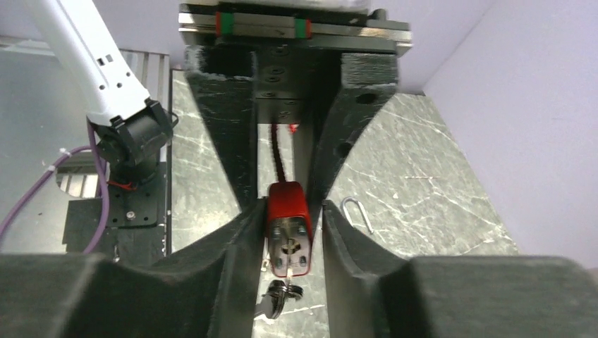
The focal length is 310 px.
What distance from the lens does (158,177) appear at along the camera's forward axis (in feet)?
1.616

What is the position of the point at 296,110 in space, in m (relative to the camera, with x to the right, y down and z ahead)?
(-0.004, -0.027, 0.145)

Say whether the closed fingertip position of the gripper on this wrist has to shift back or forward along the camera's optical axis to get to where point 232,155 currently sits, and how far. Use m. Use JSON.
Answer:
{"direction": "back", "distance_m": 0.024}

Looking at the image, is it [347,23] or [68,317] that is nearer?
[68,317]

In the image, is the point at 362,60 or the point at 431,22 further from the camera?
the point at 431,22

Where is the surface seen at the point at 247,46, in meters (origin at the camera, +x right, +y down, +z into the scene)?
(-0.018, -0.038, 0.095)

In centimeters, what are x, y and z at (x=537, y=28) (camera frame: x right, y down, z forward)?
(49.0, -29.4, 63.8)

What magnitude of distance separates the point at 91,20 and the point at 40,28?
0.048 meters

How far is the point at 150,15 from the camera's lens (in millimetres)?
585

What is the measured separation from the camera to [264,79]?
11.6 centimetres

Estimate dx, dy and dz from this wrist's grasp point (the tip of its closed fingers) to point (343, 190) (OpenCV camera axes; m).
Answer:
(0.082, 0.027, 0.460)

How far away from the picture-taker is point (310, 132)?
0.452 feet

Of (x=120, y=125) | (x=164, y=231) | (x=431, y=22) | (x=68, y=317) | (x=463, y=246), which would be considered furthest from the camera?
(x=431, y=22)

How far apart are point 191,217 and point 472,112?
71.4 centimetres

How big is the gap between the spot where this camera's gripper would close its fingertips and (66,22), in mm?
316

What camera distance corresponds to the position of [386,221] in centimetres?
59.9

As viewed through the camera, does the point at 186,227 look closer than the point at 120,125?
No

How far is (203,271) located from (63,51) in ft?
1.202

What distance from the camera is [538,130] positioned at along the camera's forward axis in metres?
0.636

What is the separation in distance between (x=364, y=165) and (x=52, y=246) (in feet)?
1.786

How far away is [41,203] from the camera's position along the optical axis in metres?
0.422

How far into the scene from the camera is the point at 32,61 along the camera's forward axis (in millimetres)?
541

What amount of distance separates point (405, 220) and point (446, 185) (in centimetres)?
17.2

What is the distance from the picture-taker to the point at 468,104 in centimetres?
79.0

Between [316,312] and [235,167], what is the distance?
40.0cm

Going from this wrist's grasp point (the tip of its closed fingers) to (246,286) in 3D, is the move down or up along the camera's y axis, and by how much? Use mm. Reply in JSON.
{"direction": "down", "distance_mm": 22}

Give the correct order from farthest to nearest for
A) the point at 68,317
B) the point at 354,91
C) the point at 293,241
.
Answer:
the point at 293,241
the point at 354,91
the point at 68,317
